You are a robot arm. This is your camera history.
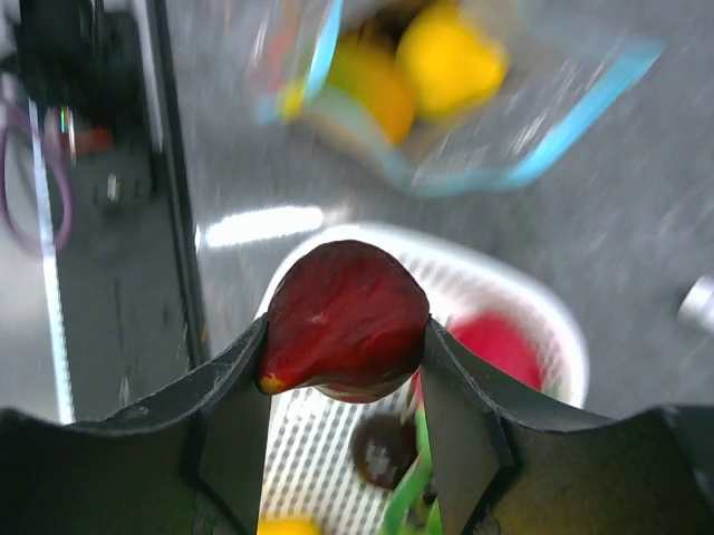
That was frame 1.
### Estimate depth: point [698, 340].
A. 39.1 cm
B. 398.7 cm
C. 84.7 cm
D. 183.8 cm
A

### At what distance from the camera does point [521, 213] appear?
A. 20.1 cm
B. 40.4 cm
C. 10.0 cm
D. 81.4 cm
B

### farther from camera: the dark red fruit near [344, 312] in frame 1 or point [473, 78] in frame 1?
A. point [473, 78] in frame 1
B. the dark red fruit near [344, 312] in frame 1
A

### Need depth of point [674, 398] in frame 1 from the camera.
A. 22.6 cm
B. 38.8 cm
B

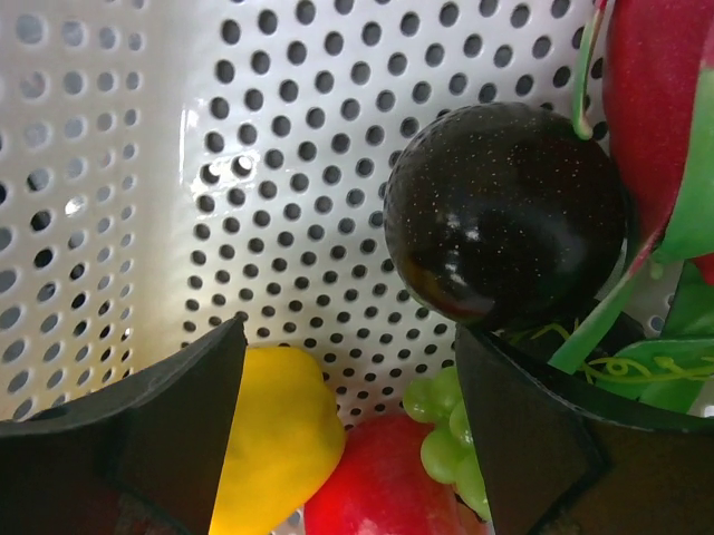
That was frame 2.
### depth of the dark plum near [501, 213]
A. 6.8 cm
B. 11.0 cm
B

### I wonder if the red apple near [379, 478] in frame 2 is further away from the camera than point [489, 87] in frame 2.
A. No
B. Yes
B

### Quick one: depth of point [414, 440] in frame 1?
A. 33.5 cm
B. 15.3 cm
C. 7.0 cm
A

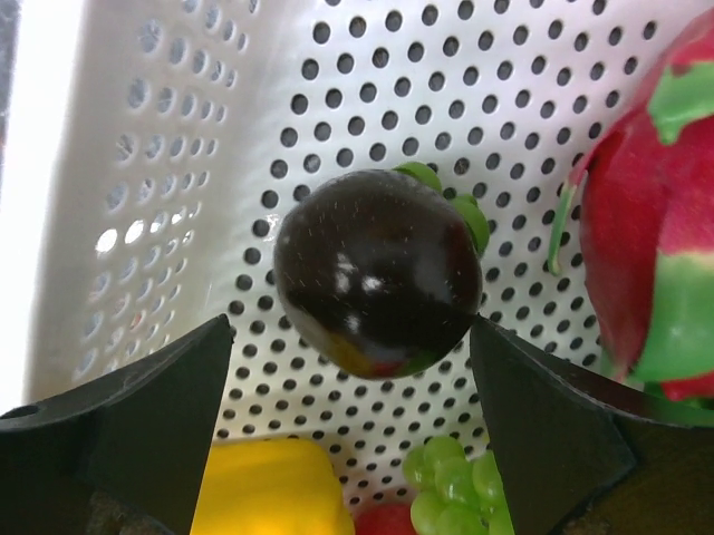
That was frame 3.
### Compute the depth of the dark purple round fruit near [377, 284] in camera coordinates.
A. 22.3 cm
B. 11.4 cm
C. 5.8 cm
B

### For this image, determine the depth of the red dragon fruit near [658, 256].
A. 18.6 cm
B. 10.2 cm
B

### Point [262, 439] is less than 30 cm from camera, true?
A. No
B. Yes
B

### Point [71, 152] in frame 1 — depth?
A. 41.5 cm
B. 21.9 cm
A

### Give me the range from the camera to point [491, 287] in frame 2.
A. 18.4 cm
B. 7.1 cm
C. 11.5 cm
C

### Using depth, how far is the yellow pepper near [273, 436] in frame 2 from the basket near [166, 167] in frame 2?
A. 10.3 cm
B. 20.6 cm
A

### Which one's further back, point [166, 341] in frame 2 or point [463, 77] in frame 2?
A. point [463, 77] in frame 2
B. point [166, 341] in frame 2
B

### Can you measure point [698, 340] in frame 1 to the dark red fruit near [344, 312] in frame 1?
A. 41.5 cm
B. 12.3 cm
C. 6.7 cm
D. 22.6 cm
A

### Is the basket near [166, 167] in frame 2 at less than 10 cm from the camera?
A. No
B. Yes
A

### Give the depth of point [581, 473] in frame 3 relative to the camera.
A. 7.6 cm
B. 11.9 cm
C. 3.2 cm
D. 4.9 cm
A

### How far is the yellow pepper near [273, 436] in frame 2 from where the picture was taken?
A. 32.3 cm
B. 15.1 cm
B

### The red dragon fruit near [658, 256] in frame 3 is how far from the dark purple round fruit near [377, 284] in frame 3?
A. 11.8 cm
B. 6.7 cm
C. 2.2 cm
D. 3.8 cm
B

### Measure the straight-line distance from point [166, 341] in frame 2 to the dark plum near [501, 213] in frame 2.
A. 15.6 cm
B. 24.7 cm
A

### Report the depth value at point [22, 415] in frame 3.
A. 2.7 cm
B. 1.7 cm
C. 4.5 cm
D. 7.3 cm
D

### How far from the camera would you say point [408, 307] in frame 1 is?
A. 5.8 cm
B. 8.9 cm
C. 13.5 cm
C

